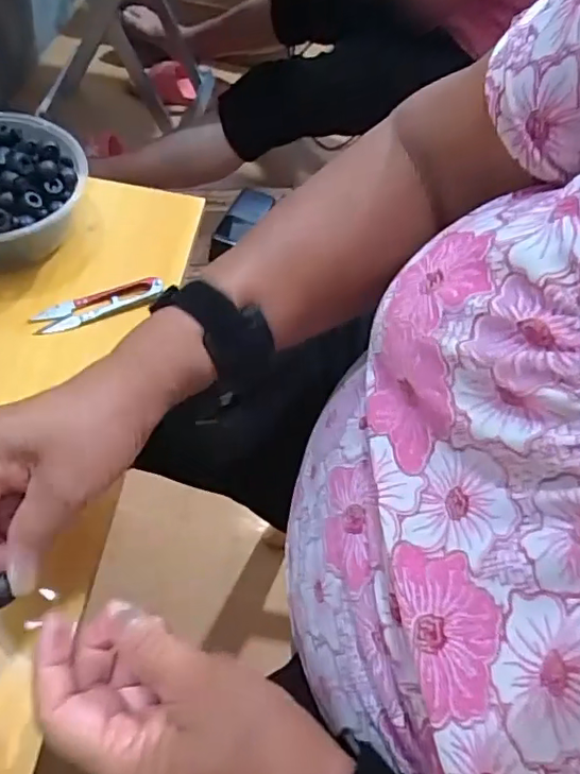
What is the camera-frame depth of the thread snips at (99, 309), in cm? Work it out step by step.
Edges: (32, 328), (167, 286)
Real size across the view ~ 10.8 cm
Size in the image = sqrt((167 - 32)**2 + (328 - 286)**2) = 141 px
Focal length ~ 610 px
Distance from the camera = focal length * real size / size in the image = 610 * 10.8 / 141 = 46.7 cm
